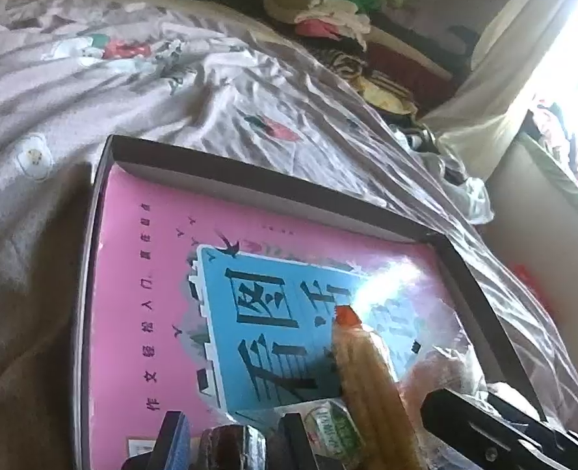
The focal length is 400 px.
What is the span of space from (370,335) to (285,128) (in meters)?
0.344

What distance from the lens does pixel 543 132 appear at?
1.609 metres

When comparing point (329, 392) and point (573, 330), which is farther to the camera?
point (573, 330)

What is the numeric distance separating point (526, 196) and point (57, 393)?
1884 millimetres

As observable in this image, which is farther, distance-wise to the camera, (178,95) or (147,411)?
(178,95)

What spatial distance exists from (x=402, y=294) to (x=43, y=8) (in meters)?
0.665

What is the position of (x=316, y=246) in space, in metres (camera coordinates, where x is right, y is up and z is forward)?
(0.020, -0.008, 0.284)

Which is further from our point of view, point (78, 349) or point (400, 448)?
point (400, 448)

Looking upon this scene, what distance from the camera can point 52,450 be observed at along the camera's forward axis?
101 millimetres

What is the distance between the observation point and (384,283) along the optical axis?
29.7 cm

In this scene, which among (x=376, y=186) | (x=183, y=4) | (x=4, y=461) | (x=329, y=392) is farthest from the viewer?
(x=183, y=4)

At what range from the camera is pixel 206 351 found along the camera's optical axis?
0.175 meters

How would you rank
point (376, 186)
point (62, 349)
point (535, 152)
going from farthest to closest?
point (535, 152) → point (376, 186) → point (62, 349)

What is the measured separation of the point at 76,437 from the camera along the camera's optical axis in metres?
0.092

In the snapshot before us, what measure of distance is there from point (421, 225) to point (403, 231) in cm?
2.0

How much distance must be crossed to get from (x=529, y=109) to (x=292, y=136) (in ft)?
5.643

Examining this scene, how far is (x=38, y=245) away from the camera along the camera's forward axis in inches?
6.15

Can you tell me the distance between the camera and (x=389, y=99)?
1634 mm

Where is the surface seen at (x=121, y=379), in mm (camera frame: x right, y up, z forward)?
(-66, -56, 142)

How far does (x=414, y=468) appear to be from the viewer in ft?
0.455

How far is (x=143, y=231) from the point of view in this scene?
0.687ft

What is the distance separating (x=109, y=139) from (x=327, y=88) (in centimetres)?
64.4

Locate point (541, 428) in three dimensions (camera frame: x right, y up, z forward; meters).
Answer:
(0.123, -0.081, 0.146)
